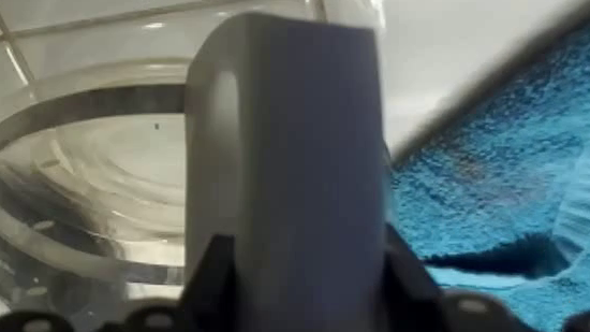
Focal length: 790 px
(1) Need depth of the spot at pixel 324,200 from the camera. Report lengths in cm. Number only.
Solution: 15.4
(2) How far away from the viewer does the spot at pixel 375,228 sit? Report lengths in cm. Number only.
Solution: 15.8
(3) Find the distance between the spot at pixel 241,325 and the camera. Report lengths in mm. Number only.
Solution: 146
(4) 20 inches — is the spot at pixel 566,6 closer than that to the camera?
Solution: Yes
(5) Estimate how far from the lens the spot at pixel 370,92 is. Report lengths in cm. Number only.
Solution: 16.6
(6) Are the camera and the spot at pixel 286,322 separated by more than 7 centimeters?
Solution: Yes
